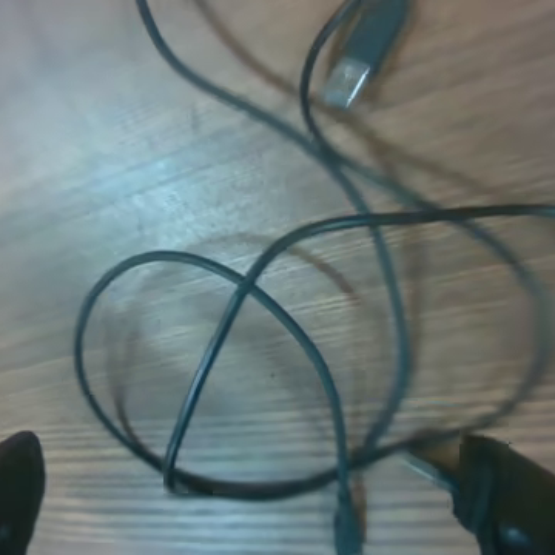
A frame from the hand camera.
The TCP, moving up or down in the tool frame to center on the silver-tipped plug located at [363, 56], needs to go 6.8 cm up.
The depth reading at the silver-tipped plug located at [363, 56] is 18.4 cm.
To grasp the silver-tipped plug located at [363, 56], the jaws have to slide right.
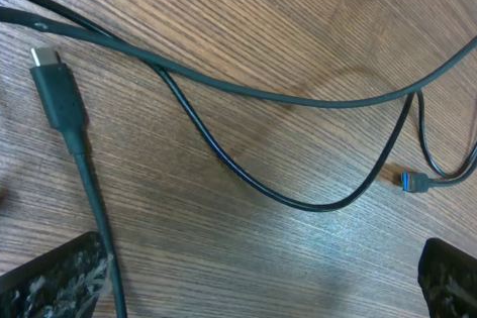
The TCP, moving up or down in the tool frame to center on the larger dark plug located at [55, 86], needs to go 3.6 cm up.
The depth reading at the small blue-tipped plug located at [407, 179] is 23.0 cm.
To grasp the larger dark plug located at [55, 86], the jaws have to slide left.
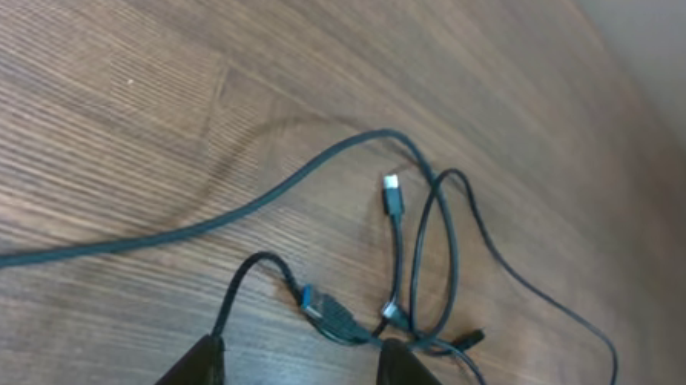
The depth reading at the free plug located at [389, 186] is 29.0 cm.
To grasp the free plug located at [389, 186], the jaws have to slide right.
